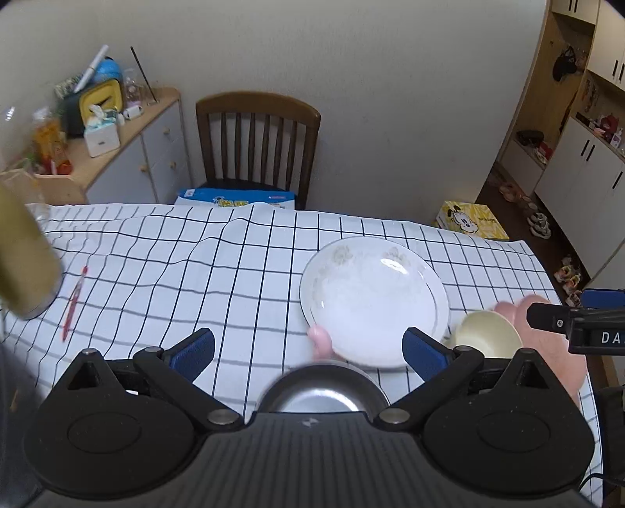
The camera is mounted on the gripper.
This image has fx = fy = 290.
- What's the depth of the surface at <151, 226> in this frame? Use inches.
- 18 in
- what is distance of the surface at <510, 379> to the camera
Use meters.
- 0.07 m
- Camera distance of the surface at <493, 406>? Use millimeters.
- 54 mm
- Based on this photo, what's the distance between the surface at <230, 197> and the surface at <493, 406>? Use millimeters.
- 1014 mm
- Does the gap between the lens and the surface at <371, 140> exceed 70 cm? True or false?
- true
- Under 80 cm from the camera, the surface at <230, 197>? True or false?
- false
